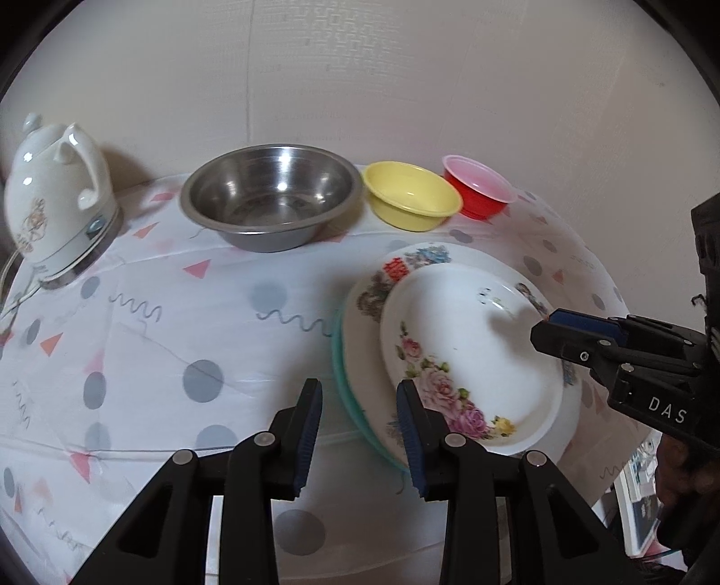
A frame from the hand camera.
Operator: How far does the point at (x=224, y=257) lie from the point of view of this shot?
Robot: approx. 22.8 cm
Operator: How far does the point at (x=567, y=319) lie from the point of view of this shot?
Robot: approx. 14.4 cm
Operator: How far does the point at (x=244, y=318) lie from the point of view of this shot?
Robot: approx. 19.8 cm
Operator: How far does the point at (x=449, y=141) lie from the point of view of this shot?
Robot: approx. 39.5 cm
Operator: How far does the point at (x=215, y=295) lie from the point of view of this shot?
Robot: approx. 20.4 cm
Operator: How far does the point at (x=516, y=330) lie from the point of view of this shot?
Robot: approx. 21.4 cm
